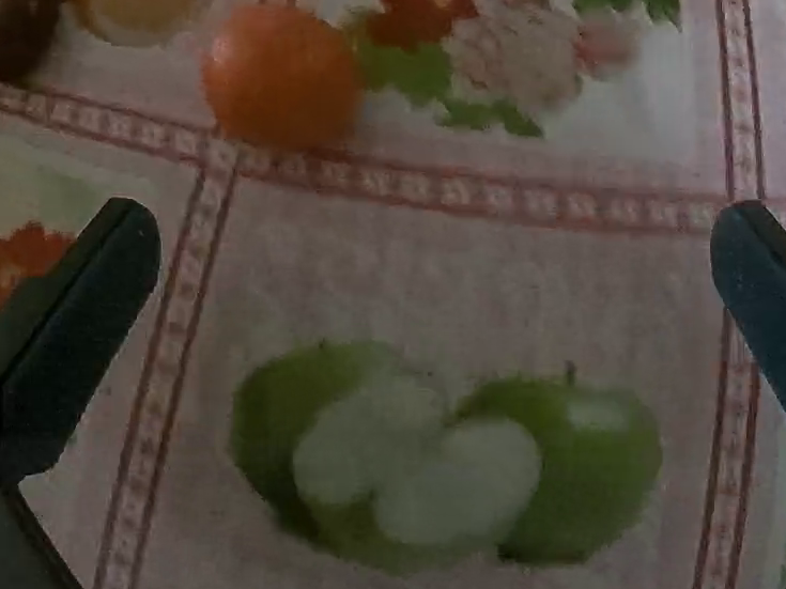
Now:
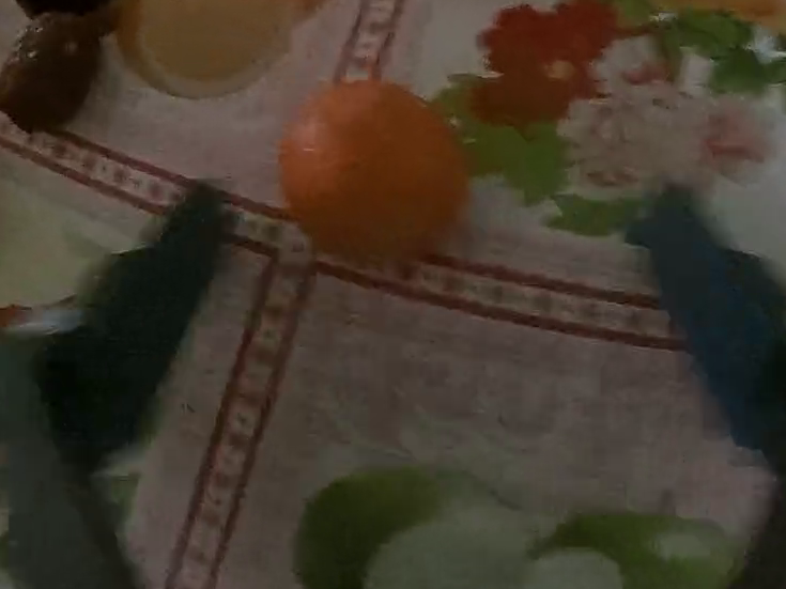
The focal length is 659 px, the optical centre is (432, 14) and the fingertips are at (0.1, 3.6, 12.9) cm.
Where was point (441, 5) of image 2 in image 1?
out of view
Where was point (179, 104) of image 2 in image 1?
[123, 51]
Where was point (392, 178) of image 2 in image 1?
[297, 92]
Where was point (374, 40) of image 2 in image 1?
out of view
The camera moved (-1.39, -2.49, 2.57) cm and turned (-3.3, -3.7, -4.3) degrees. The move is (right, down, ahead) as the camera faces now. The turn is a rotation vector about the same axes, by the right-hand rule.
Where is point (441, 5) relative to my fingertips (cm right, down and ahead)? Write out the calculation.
Same point in image 1: out of view, so can't triangulate
Estimated depth ≈ 15.0 cm
Right of the camera = (x − centre x) × depth ÷ focal length = (441 − 432) × 15.0 ÷ 659 = 0.2 cm
Down from the camera = (y − centre y) × depth ÷ focal length = (5 − 14) × 15.0 ÷ 659 = -0.2 cm
From the fingertips = (right, down, depth) − fingertips = (0.2, -0.2, 15.0) − (0.1, 3.6, 12.9) = (0.1, -3.8, 2.1) cm
Between the fingers? no
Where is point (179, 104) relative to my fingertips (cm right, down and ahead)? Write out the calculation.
Same point in image 1: (123, 51)
Lens distortion: significant, but it mostly cancels in the depth
Without the rotation = (123, 51) rotated by (3.3, 3.7, 4.3) degrees = (173, -9)
Disparity in y = -9 − 104 = -113 px
Pixels from centre = -9 − 14 = -23 px
Depth = (focal length × move down − pixels from centre × move ahead) ÷ disparity = (659 × (-2.49) − (-23) × 2.57) ÷ (-113) = (-1640.91 − (-59.11)) ÷ (-113) = -1581.8 ÷ (-113) = 14.0 cm
Right of the camera ≈ -5.7 cm
Down from the camera ≈ 2.0 cm
From the fingertips = (right, down, depth) − fingertips = (-5.7, 2.0, 14.0) − (0.1, 3.6, 12.9) = (-5.8, -1.6, 1.1) cm
Between the fingers? no
